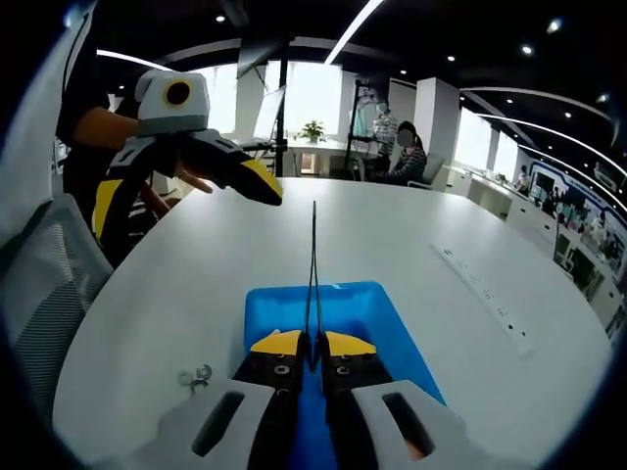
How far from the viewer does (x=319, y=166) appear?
126.76 inches

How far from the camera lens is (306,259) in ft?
0.979

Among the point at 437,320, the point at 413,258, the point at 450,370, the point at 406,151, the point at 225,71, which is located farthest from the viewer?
the point at 225,71

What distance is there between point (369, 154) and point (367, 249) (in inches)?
79.42

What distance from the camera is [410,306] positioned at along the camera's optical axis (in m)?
0.227

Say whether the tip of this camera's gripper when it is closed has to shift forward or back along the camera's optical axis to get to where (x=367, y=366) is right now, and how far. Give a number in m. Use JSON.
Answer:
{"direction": "back", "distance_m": 0.054}

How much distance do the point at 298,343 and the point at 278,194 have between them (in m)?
0.103

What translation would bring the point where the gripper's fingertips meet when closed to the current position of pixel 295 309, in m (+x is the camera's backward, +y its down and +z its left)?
(-0.053, 0.002, 0.022)

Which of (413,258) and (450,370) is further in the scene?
(413,258)

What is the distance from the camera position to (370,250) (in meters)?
0.336

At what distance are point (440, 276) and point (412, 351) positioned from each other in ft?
0.667

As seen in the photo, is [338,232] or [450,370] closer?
[450,370]

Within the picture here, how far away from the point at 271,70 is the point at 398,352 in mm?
4604

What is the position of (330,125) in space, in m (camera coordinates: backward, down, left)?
(-3.712, -2.274, -0.317)

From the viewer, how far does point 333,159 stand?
2.636 m

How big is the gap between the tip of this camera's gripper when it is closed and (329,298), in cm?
5.8

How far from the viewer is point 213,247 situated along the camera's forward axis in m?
0.302

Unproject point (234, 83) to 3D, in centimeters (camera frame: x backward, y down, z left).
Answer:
(-311.1, -317.1, 163.5)

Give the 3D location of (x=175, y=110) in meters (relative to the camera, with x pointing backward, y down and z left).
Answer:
(-0.131, -0.119, 0.128)

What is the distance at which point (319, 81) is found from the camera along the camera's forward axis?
128.33 inches

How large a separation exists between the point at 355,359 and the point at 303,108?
428.3 cm

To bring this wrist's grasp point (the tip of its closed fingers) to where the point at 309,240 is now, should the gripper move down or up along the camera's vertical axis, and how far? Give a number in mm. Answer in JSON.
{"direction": "up", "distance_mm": 60}

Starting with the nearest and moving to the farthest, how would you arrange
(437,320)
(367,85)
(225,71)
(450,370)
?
(450,370)
(437,320)
(367,85)
(225,71)

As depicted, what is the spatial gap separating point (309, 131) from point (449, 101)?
2952 millimetres

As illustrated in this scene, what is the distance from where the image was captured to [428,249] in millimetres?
354

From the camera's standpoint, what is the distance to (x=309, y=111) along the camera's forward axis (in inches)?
138.36

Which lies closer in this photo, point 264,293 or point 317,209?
point 264,293
